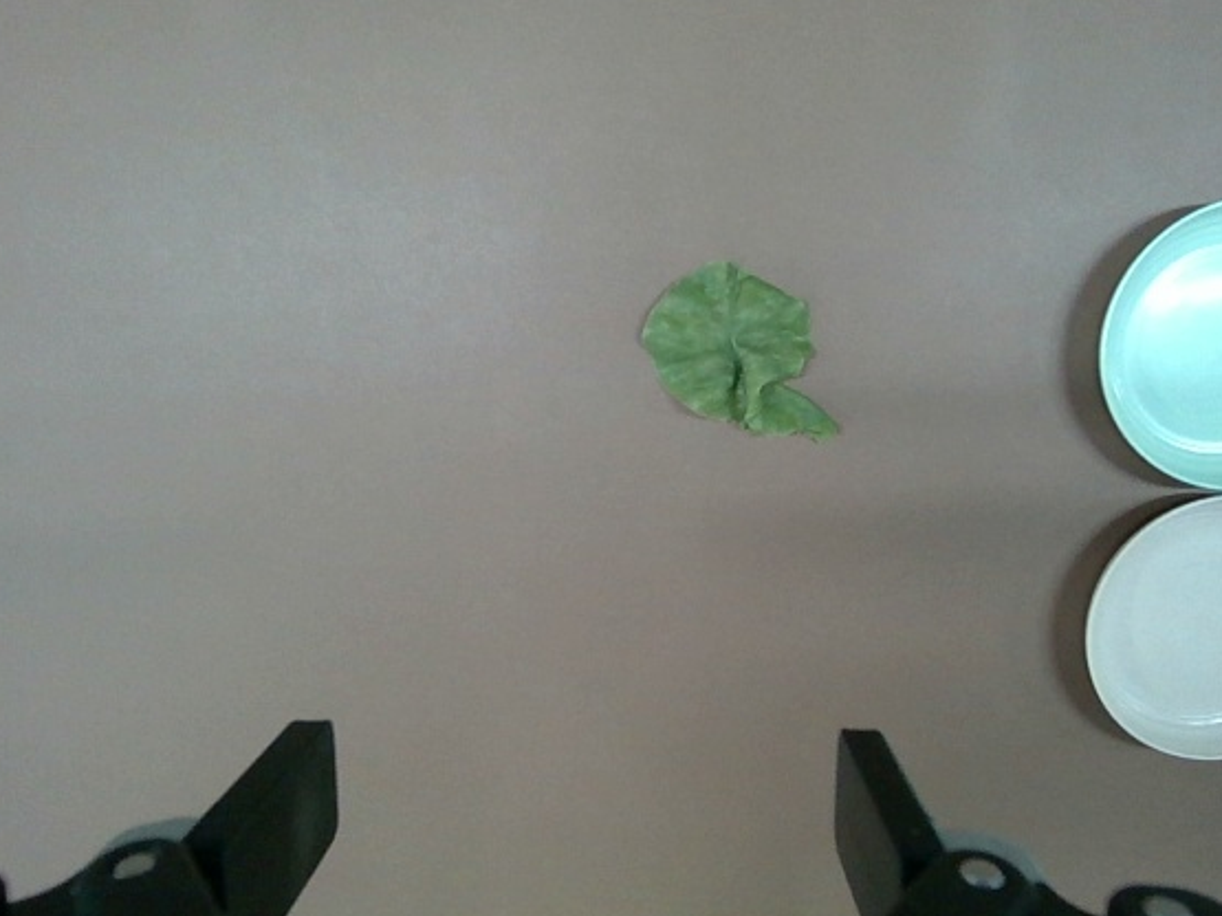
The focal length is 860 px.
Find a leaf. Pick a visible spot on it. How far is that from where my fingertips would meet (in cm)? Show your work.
Where the fingertips would meet: pixel (587, 770), depth ≈ 16.4 cm
Leaf: pixel (725, 333), depth ≈ 59.2 cm
Forward = object depth − fingertip depth = 59.2 − 16.4 = 42.8 cm
Right of the fingertips ≈ 6.9 cm
Down from the fingertips ≈ -14.1 cm
Straight-line distance = √(forward² + right² + down²) = √(42.8² + 6.9² + (-14.1)²) = 45.6 cm
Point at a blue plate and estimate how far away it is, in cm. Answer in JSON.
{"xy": [1218, 349], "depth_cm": 58.6}
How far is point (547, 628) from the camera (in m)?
0.628
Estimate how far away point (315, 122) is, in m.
0.574
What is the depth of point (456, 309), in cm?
59.3
